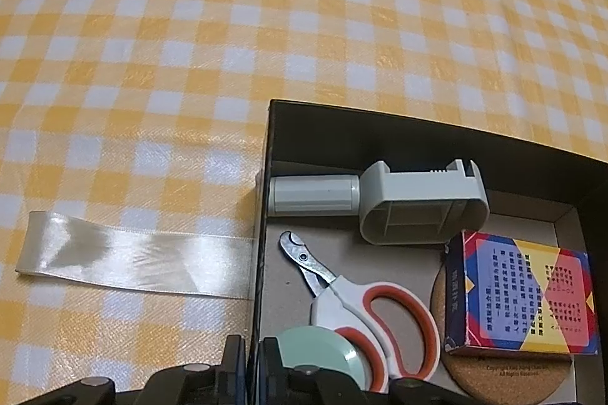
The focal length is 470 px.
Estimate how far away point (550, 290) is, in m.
0.204
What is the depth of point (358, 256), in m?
0.233
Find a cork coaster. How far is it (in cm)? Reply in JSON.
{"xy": [506, 382], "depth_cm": 20.3}
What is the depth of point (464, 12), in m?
0.307
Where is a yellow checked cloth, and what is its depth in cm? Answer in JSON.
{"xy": [93, 57], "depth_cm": 26.8}
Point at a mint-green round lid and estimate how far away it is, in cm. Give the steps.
Pixel: (323, 348)
Edges: (277, 339), (363, 364)
Size in pixels = √((363 - 277)² + (364 - 339)²) = 90 px
Real size ≈ 3.8 cm
Depth = focal length × real size / size in pixels = 470 × 3.8 / 90 = 19.8 cm
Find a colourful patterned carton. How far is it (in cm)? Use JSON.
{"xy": [513, 294], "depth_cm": 20.2}
